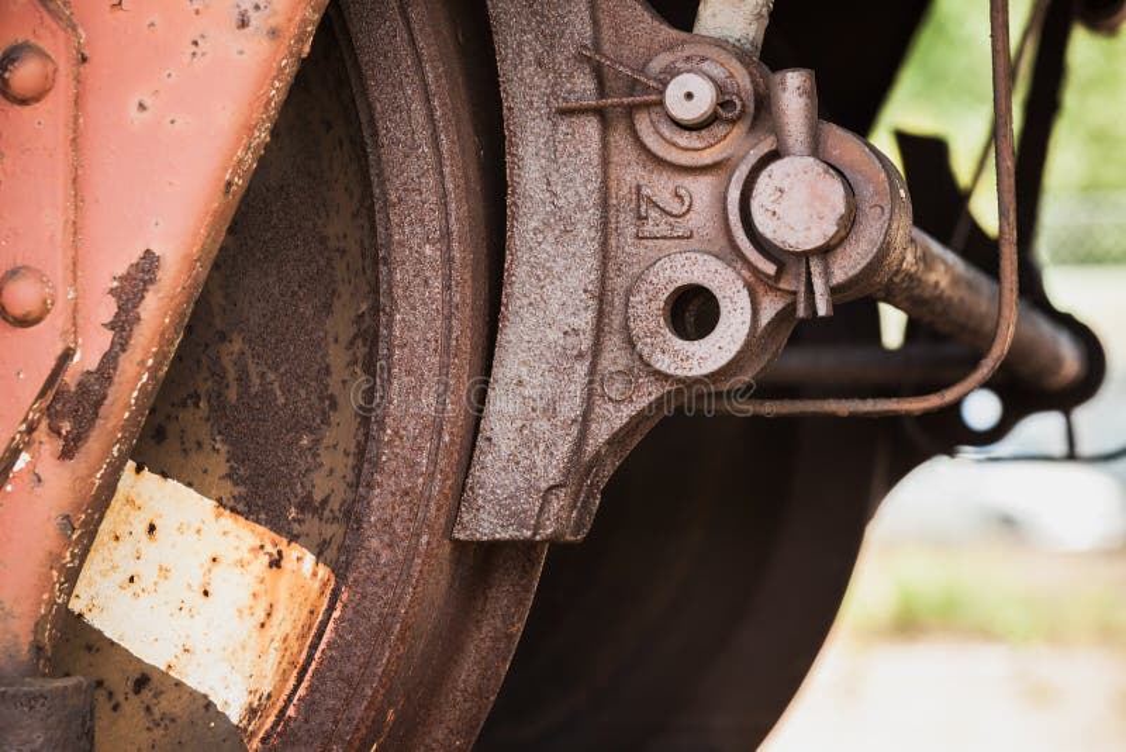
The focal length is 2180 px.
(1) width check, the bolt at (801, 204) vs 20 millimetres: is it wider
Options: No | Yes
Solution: Yes
